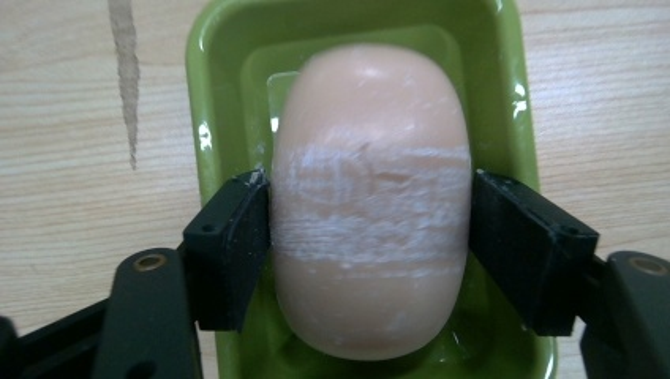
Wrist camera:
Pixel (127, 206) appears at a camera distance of 13 centimeters.
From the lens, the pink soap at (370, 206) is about 7 centimeters away.
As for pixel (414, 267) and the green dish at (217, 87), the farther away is the green dish at (217, 87).
